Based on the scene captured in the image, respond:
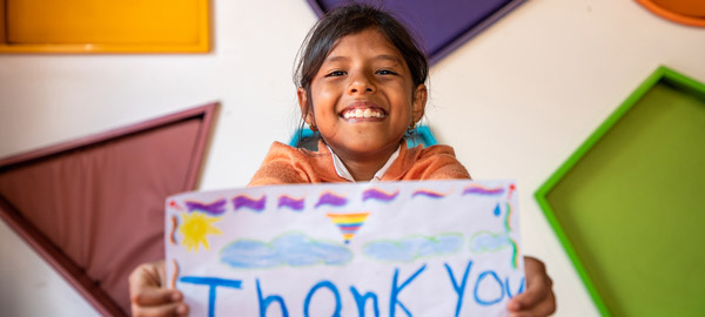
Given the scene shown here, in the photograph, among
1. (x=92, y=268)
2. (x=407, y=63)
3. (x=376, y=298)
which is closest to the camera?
(x=376, y=298)

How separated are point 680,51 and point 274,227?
134 centimetres

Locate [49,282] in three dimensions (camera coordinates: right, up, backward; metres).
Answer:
(-0.74, -0.30, -1.42)

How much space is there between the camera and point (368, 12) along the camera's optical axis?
84 cm

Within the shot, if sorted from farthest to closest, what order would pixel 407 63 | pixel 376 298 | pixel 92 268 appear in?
pixel 92 268
pixel 407 63
pixel 376 298

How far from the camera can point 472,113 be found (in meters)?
1.45

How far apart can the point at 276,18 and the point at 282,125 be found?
0.88 feet

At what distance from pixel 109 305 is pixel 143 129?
43 centimetres

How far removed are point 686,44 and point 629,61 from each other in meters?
0.15

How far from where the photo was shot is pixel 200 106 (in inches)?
56.2

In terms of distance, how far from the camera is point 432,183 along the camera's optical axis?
560 millimetres

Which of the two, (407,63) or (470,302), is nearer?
(470,302)

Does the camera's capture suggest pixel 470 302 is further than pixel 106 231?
No

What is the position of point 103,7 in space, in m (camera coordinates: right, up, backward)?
(-0.62, 0.38, -1.45)

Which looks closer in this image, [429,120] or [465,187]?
[465,187]

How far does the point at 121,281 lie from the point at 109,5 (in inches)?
26.9

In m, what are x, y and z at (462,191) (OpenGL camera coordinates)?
(0.11, -0.03, -0.56)

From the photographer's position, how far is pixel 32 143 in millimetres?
1426

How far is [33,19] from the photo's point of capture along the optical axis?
1.44m

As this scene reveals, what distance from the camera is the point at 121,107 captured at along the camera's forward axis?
144 centimetres

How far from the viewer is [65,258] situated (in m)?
1.41

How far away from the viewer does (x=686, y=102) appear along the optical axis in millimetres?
1492

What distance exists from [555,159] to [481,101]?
0.78 feet
